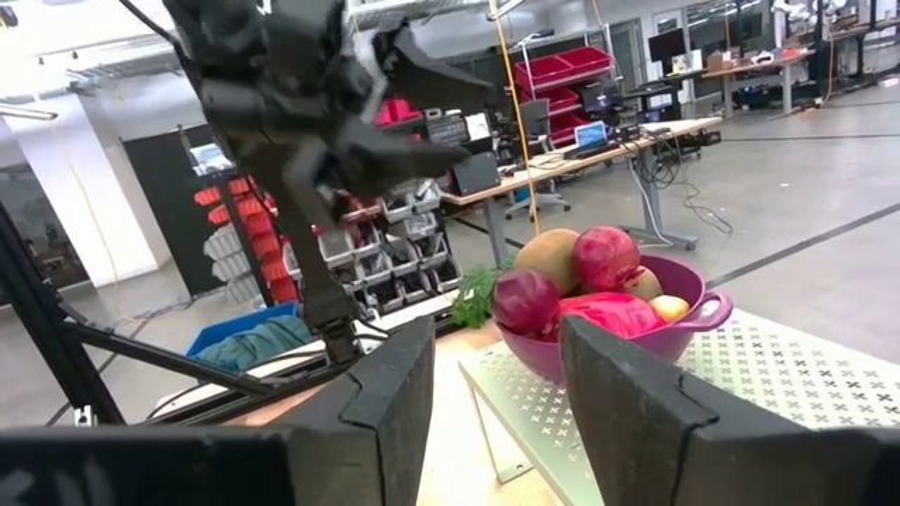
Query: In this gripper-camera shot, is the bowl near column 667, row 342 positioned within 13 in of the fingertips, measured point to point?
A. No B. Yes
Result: B.
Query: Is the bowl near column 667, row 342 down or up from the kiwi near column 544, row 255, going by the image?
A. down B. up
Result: A.
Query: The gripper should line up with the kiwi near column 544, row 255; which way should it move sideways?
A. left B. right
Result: B.
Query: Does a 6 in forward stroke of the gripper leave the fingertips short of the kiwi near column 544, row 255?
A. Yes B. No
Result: A.
